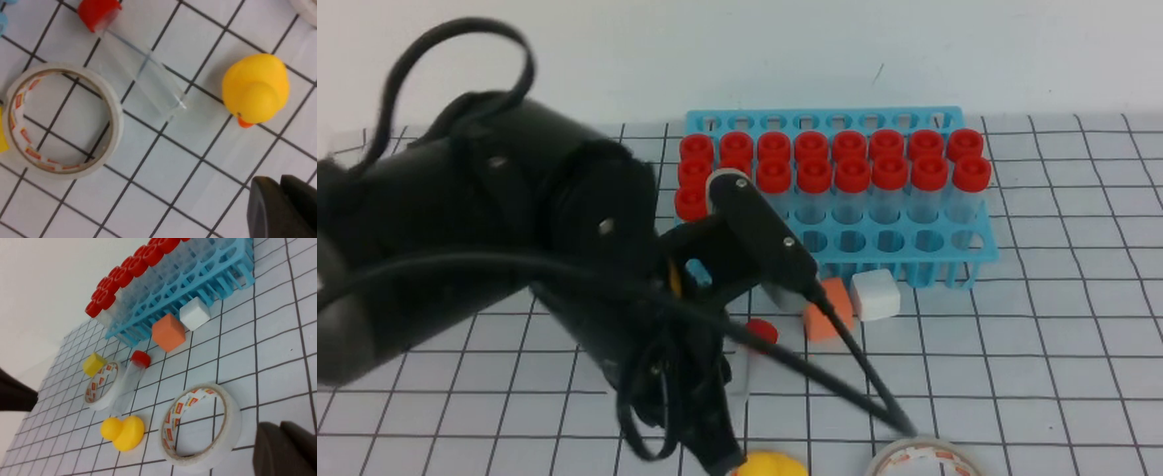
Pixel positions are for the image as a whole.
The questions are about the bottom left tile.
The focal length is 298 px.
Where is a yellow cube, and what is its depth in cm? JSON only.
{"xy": [94, 364], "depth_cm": 52.9}
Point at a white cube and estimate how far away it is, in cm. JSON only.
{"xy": [195, 314], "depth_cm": 40.7}
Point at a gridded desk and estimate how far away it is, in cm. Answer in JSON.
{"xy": [277, 337], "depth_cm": 31.6}
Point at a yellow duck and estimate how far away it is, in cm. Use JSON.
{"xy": [123, 432], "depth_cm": 36.6}
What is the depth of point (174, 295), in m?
0.426
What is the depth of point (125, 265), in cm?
48.1
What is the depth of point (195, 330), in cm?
42.4
